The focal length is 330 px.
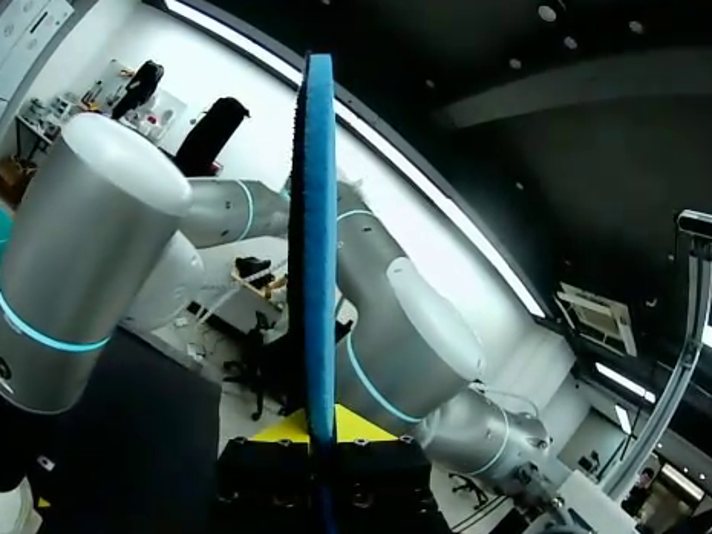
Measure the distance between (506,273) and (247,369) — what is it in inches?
125.96

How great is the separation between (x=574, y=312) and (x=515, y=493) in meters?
3.779

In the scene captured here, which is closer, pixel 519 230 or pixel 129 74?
pixel 129 74

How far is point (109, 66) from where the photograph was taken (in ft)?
7.125

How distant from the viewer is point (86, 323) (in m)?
0.128

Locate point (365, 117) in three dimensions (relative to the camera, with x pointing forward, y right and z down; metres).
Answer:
(2.830, 0.109, -1.418)

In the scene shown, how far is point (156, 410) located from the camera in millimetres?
597

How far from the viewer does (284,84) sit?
9.498 ft

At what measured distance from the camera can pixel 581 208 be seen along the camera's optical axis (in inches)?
110.64

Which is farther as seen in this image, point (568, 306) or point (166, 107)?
point (568, 306)

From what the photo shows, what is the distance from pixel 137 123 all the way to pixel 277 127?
145.6 centimetres

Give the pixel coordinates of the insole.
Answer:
(319, 245)

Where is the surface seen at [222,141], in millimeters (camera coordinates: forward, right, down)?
(2049, -929, -912)

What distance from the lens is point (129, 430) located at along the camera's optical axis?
47.8cm

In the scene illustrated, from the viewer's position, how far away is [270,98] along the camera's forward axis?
287.5 centimetres

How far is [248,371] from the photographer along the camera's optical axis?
265.6 centimetres

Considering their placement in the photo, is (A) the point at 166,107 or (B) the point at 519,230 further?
(B) the point at 519,230

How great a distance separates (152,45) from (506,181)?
424.0 cm
